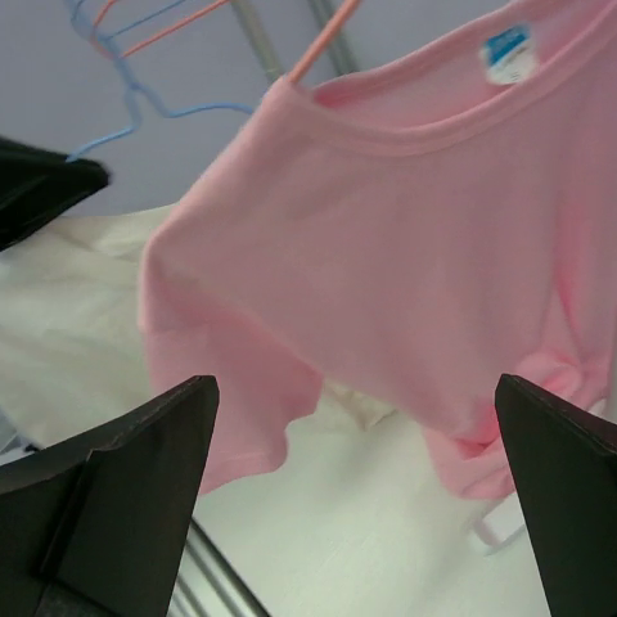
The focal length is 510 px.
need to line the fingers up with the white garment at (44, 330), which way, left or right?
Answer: Left
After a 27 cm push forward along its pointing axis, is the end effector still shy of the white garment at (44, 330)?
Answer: Nope
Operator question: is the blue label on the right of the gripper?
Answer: Yep
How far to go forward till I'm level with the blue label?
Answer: Approximately 16.0 cm
